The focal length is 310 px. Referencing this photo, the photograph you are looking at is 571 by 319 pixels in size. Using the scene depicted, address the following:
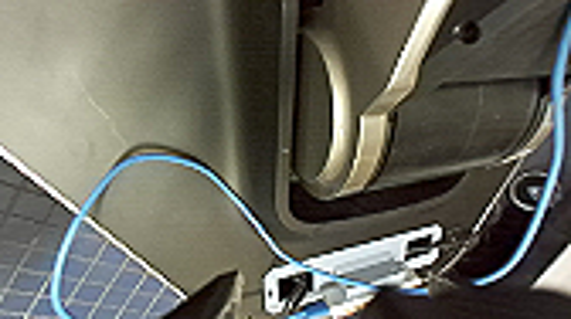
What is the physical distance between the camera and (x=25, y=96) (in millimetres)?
180

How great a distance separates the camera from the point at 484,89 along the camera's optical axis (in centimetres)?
18.2

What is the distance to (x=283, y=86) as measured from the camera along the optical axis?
195 mm

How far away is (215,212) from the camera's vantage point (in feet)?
0.81

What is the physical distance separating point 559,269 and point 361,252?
56.0 centimetres

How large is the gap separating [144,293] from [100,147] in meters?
0.57

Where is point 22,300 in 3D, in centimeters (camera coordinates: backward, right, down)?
(-56.5, -48.2, 24.7)

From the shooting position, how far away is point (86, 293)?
1.999 feet

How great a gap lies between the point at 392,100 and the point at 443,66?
0.085 ft

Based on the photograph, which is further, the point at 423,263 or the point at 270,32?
the point at 423,263

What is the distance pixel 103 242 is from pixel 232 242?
1.420 feet

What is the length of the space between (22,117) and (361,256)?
12.15 inches

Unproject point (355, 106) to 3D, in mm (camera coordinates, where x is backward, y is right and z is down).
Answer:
(-161, 39, -32)

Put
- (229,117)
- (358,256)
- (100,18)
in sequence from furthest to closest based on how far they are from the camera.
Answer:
(358,256)
(229,117)
(100,18)

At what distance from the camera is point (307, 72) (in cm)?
18.9

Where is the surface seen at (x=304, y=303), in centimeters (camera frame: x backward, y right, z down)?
(-30.8, 2.4, 13.8)

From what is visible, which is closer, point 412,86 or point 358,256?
point 412,86

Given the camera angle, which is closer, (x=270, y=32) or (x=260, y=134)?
(x=270, y=32)

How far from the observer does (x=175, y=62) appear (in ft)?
0.67

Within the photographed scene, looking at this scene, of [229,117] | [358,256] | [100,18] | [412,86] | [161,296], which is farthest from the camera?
[161,296]

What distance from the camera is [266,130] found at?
0.22m

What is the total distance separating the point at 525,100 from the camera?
0.639 ft

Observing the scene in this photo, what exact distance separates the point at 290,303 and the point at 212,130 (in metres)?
0.18
